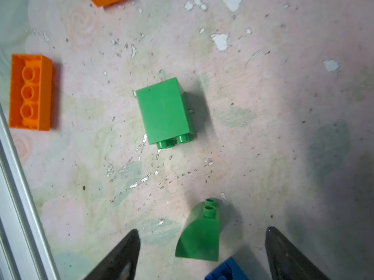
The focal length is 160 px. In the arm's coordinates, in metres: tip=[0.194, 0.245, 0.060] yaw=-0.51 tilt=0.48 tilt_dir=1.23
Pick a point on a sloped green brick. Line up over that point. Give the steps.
Sloped green brick: pixel (199, 239)
Going straight down, the gripper lands at: (201, 222)
Gap right in the image ≈ -0.001 m
Gap up in the image ≈ -0.012 m
Image right, in the arm's axes = (cos(yaw), sin(yaw)) = (cos(-0.51), sin(-0.51)) = (0.873, -0.488)
Image up, in the arm's axes = (-sin(yaw), cos(yaw)) = (0.488, 0.873)
Move = gap right × image right + gap up × image up = -0.001 × (0.873, -0.488) + (-0.012) × (0.488, 0.873) = (-0.007, -0.010) m
New position = tip + move = (0.194, 0.245) + (-0.007, -0.010) = (0.187, 0.235) m
Distance to move = √((-0.007)² + (-0.010)²) = 0.012 m
Lined up to begin with (within 0.02 m)? 0.012 < 0.02, so yes
